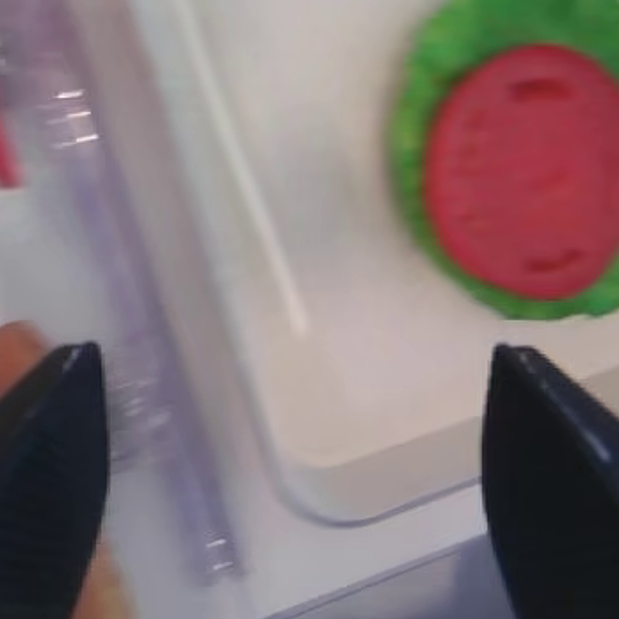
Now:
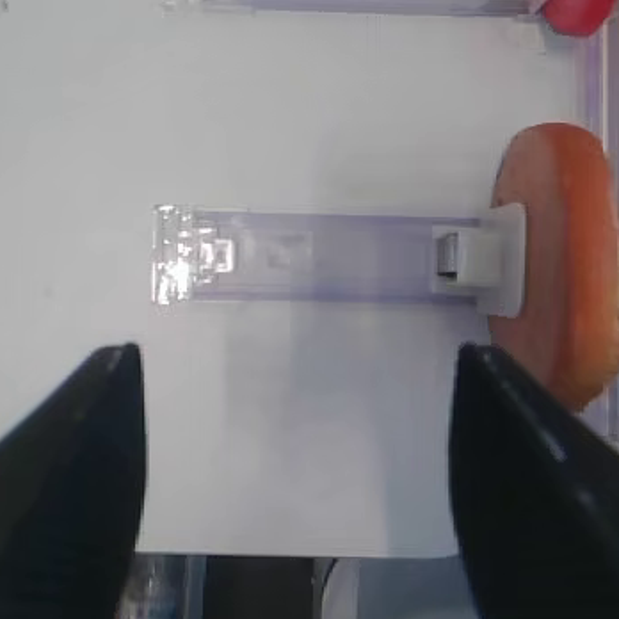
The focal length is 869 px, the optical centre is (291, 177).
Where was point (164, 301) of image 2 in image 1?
out of view
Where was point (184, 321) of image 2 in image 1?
out of view
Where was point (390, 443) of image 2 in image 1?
out of view
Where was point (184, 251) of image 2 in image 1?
out of view
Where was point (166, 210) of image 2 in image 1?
out of view
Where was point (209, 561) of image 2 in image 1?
out of view
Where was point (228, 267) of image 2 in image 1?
out of view
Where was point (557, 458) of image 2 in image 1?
on the gripper
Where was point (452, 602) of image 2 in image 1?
out of view
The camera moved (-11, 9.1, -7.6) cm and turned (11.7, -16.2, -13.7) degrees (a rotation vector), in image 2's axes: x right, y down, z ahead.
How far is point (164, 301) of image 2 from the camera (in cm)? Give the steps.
In image 1: out of view, so can't triangulate
Depth: about 33.3 cm
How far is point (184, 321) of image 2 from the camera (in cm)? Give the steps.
In image 1: out of view, so can't triangulate
Depth: about 33.3 cm
